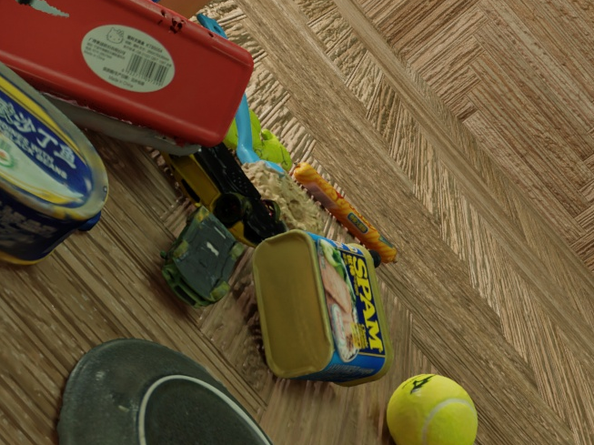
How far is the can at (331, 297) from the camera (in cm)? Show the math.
Endpoints: (322, 236), (322, 381)
Physical size ≈ 10.1 cm
Size in pixels = 381 − 236 = 145 px
Focal length ≈ 830 px
Distance = focal length × physical size / size in pixels = 830 × 10.1 / 145 = 57.8 cm
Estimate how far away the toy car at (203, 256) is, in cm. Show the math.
Endpoints: (226, 228), (178, 296)
Physical size ≈ 5.4 cm
Size in pixels = √((226 − 178)² + (296 − 228)²) = 83 px
Distance = focal length × physical size / size in pixels = 830 × 5.4 / 83 = 54.0 cm
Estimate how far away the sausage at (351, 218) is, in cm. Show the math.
Endpoints: (295, 165), (394, 261)
Physical size ≈ 14.6 cm
Size in pixels = √((394 − 295)² + (261 − 165)²) = 138 px
Distance = focal length × physical size / size in pixels = 830 × 14.6 / 138 = 87.8 cm
